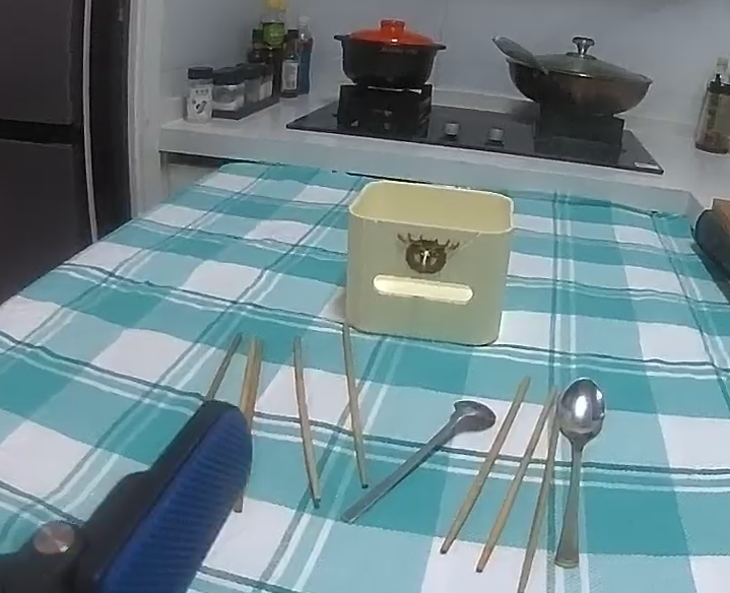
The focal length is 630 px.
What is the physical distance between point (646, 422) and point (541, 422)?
9.6 centimetres

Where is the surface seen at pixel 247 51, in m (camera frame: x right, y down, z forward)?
(-0.320, -0.604, 1.485)

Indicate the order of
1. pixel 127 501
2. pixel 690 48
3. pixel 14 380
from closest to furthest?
1. pixel 127 501
2. pixel 14 380
3. pixel 690 48

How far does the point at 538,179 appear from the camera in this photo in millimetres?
1044

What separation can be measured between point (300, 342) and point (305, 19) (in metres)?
1.20

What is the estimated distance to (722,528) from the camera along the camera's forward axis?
380mm

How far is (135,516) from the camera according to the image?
86 mm

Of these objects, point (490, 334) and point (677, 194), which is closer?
point (490, 334)

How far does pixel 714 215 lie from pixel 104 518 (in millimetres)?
951

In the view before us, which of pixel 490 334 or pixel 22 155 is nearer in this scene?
pixel 490 334

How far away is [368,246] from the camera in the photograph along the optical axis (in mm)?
605

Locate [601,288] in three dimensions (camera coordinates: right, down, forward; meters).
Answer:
(0.295, -0.006, 0.745)

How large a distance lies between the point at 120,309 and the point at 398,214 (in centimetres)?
33.4

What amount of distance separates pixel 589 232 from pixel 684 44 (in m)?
0.83

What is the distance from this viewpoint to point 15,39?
3.748ft

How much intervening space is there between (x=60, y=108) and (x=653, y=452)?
124.7 cm

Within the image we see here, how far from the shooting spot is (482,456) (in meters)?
0.48

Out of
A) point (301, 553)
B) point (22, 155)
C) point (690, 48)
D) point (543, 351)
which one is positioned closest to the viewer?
point (301, 553)

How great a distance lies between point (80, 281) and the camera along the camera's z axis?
0.70 metres

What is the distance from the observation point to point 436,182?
1094mm

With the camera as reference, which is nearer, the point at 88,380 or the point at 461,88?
the point at 88,380

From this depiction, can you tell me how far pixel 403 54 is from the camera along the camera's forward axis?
4.098 feet

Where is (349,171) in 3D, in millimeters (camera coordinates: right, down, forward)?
(-31, -226, 1127)
